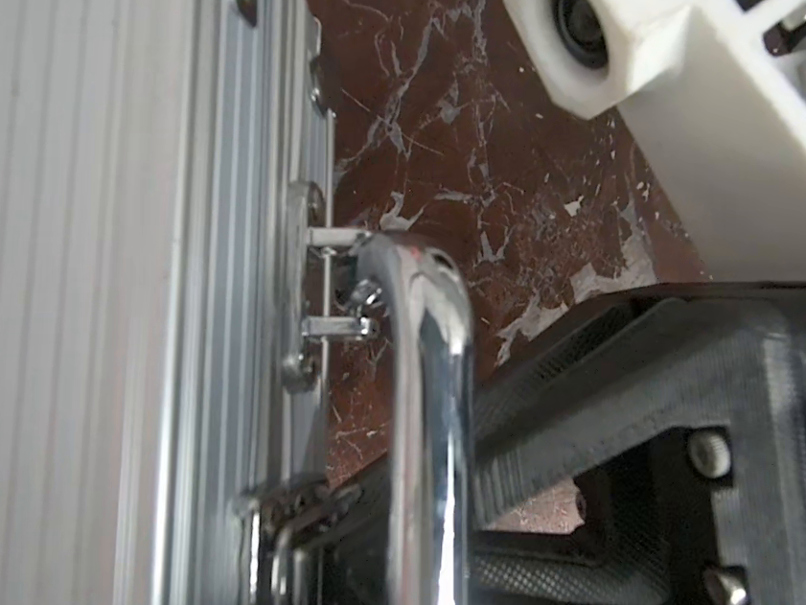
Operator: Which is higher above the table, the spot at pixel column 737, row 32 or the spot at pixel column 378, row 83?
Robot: spot at pixel column 737, row 32
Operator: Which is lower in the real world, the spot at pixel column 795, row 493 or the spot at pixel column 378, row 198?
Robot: spot at pixel column 378, row 198
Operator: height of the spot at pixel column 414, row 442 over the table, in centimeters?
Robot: 14.3
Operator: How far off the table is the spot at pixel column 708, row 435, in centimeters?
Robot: 13.4
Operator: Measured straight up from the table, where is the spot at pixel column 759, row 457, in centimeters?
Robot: 13.8
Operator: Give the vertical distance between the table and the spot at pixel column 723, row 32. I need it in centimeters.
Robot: 13.6
